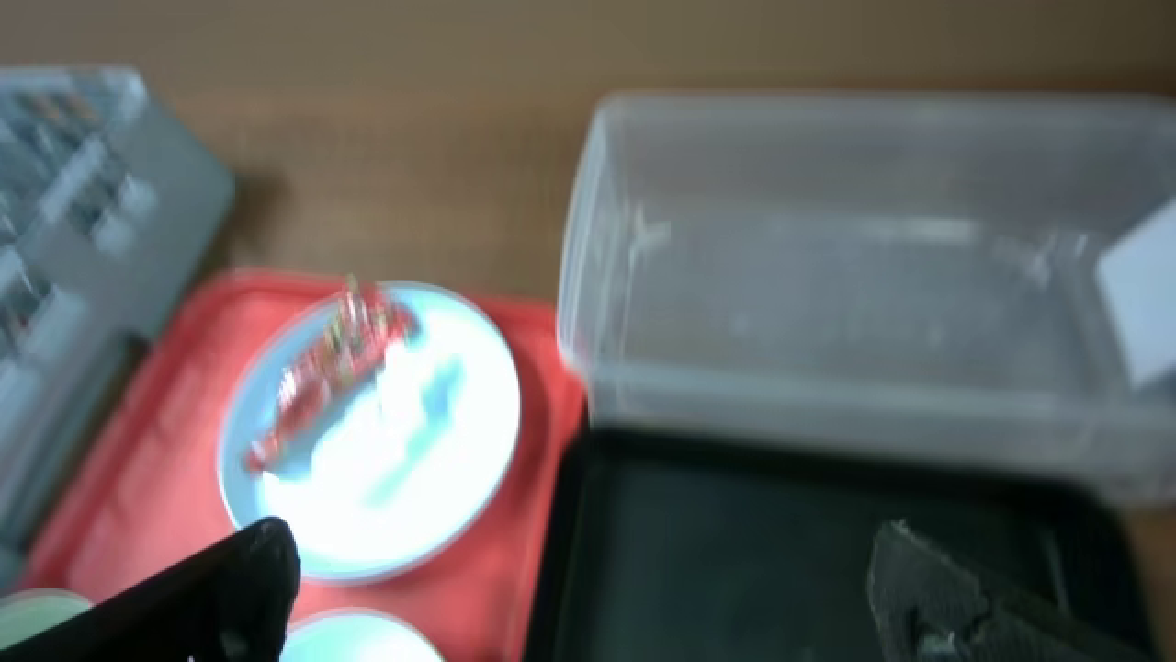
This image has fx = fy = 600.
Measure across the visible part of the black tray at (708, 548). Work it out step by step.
Actual size ≈ 26.9 cm
Edge pixels: (546, 546), (1125, 546)
Size in the image = 1125 − 546 = 579 px
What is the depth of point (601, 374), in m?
0.272
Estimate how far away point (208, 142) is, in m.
0.540
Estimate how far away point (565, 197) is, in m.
0.464
